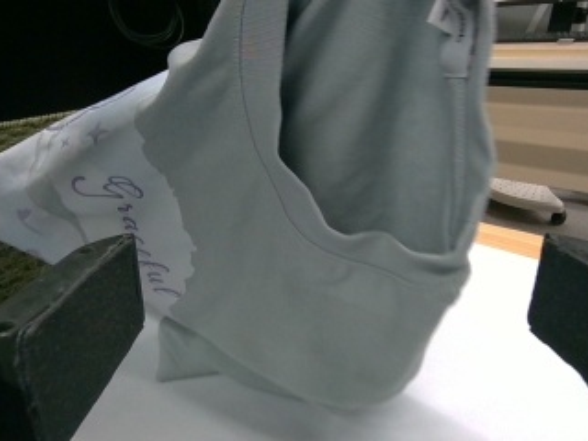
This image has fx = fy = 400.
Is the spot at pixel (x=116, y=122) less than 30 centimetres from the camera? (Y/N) Y
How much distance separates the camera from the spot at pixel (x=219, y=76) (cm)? 15.2 centimetres
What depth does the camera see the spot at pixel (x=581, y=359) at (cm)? 8.0 centimetres
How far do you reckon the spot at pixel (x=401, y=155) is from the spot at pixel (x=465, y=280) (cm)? 5.7 centimetres
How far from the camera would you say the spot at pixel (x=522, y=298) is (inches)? 12.8 inches
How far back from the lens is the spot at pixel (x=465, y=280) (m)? 0.152 metres
